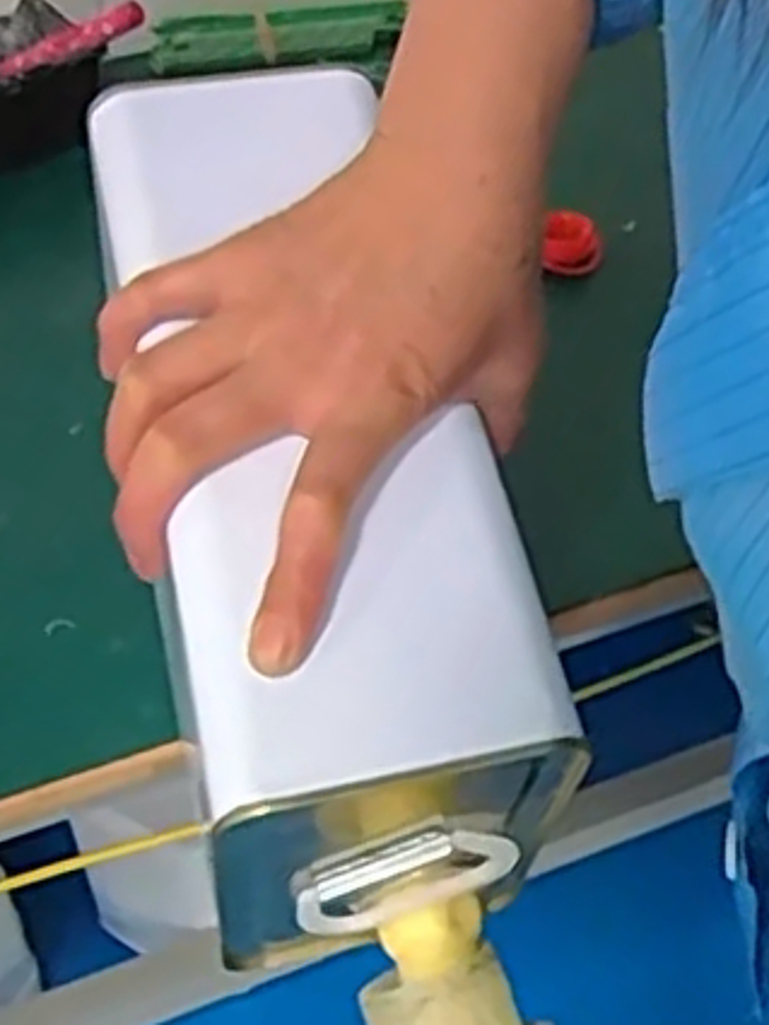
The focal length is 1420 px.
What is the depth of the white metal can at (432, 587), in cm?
47.0
